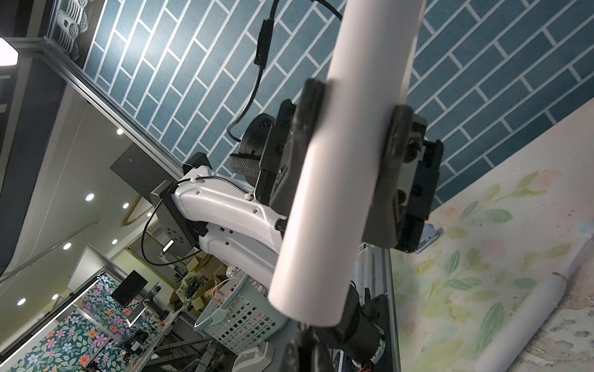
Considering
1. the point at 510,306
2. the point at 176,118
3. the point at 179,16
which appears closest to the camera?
the point at 510,306

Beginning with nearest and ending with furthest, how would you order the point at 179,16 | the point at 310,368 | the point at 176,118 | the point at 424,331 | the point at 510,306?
the point at 310,368, the point at 510,306, the point at 424,331, the point at 179,16, the point at 176,118

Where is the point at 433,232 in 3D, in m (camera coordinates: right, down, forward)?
(0.265, 0.085, 0.541)

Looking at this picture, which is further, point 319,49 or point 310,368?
point 319,49

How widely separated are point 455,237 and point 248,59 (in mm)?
529

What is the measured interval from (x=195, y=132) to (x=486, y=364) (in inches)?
27.46

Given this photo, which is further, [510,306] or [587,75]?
[587,75]

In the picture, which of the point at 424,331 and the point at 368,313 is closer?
the point at 424,331

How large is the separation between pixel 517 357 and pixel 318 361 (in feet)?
1.128

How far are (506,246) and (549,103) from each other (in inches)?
11.92

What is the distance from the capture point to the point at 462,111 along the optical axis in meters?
0.561

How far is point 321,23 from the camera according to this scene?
21.97 inches

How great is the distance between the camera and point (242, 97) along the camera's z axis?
652 mm

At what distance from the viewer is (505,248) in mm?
404

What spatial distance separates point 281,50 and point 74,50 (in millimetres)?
536

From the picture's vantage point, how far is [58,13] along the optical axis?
26.77 inches

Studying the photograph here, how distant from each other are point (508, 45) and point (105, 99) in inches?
35.75

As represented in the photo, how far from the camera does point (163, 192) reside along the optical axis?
40.2 cm

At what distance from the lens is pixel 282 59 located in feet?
1.965

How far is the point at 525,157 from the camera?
0.505 metres

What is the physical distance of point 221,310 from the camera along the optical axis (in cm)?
74.6

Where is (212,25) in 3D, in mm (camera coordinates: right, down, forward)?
(-180, -316, 605)

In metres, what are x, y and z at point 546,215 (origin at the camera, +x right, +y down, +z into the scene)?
(0.349, 0.039, 0.389)
